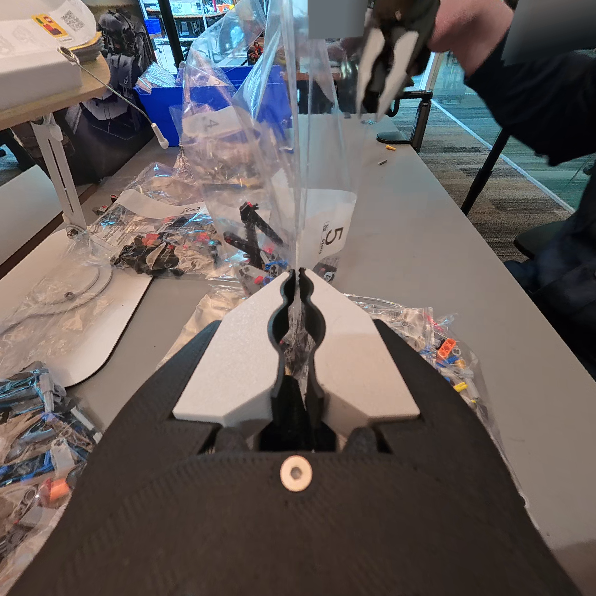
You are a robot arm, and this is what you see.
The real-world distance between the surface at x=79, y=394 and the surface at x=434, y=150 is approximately 2930 mm.
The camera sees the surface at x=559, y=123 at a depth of 376 mm.
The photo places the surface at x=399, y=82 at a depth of 358 mm.
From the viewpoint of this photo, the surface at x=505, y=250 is 1415 mm away.
